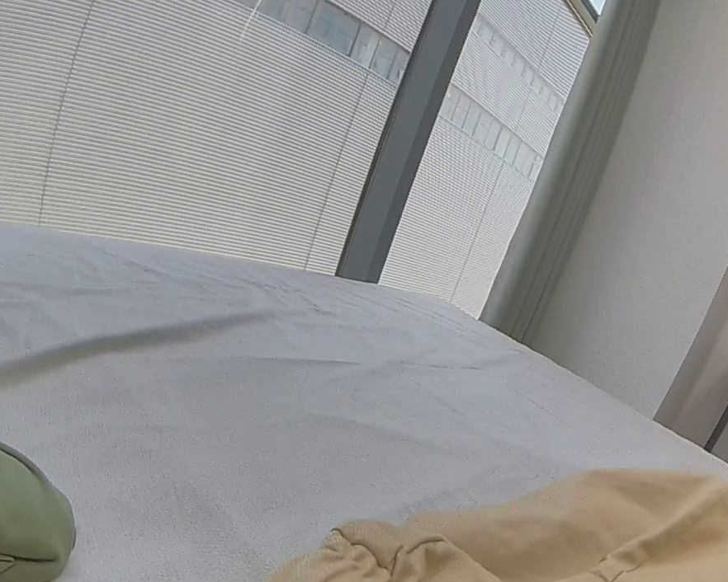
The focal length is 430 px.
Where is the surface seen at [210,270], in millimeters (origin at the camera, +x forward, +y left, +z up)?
(947, 345, 52)

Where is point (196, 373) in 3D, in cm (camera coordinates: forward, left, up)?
(45.1, 18.6, -8.6)

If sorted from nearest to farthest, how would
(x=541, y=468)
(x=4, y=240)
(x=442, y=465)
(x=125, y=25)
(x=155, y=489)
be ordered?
(x=155, y=489) < (x=442, y=465) < (x=541, y=468) < (x=4, y=240) < (x=125, y=25)

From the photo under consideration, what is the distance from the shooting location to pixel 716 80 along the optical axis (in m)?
1.662

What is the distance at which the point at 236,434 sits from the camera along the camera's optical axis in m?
0.362

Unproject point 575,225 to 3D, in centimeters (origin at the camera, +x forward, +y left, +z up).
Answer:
(202.5, -104.9, 36.0)

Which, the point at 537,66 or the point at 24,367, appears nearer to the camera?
the point at 24,367

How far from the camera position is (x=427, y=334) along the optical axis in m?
1.020

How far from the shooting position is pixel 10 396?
29.2 centimetres

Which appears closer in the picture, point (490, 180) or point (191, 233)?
point (191, 233)

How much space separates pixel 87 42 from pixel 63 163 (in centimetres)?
30.7

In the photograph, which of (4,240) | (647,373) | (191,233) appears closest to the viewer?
(4,240)

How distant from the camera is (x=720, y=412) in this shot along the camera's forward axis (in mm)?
1889

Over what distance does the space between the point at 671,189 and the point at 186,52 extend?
2052 mm

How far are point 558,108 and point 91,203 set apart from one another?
6.460 feet

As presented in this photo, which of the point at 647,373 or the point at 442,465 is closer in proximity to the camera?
the point at 442,465

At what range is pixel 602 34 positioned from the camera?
1.746 m

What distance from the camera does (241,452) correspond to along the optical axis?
33.9 cm

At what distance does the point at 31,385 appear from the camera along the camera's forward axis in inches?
12.50

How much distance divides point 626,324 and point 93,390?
2.120m

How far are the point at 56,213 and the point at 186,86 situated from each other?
478 millimetres

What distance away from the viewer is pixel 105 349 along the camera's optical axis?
0.425 meters

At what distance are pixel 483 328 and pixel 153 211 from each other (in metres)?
1.083
